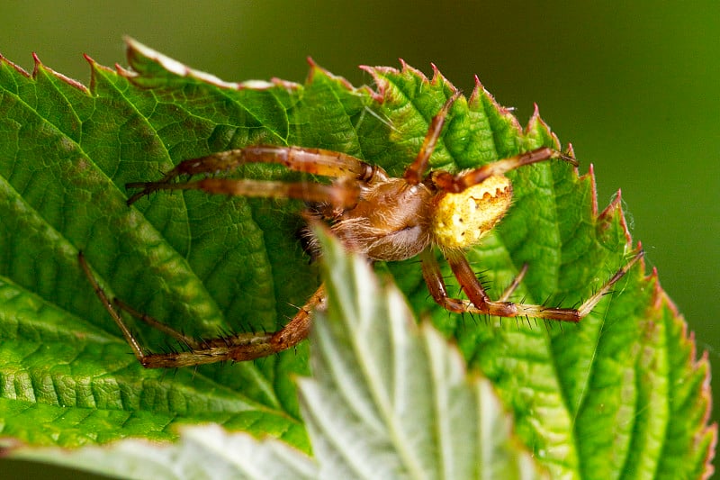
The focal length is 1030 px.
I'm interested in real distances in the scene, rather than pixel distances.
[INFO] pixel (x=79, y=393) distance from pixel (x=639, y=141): 1 in
